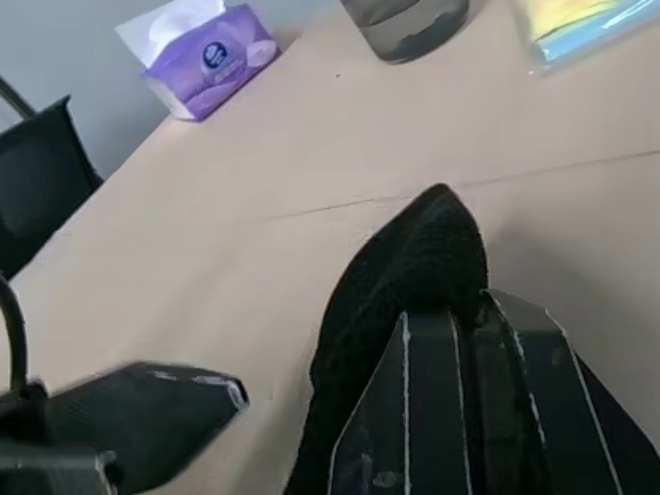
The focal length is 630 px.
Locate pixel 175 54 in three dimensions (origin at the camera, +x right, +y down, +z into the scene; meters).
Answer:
(-0.152, -0.190, 0.633)

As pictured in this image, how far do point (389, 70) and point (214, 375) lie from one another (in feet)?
1.13

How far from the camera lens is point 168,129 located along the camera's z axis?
0.70 m

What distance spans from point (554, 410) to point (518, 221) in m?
0.19

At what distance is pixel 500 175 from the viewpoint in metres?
0.27

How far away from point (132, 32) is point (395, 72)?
366mm

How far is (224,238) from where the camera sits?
39.9 centimetres

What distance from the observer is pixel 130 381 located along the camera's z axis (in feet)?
0.48

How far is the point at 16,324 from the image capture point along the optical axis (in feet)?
0.69

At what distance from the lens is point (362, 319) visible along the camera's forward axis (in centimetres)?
9.2

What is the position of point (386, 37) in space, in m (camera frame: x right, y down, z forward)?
(0.039, -0.144, 0.427)

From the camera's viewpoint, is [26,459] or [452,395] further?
[26,459]

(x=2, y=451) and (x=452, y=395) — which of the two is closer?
(x=452, y=395)

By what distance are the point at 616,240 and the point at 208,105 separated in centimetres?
50.7

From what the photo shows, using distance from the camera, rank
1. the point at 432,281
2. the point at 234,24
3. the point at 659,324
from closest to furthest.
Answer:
the point at 432,281, the point at 659,324, the point at 234,24

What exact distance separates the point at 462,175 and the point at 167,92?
17.11 inches

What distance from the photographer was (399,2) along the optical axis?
1.338 ft

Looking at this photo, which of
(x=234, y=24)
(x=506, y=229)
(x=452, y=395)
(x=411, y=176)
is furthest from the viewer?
(x=234, y=24)

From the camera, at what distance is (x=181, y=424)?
0.13m

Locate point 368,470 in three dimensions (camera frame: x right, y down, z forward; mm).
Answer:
(4, 22, 60)

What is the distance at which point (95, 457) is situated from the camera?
114mm

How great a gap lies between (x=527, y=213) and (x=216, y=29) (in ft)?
1.57

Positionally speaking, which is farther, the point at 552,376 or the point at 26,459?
the point at 26,459
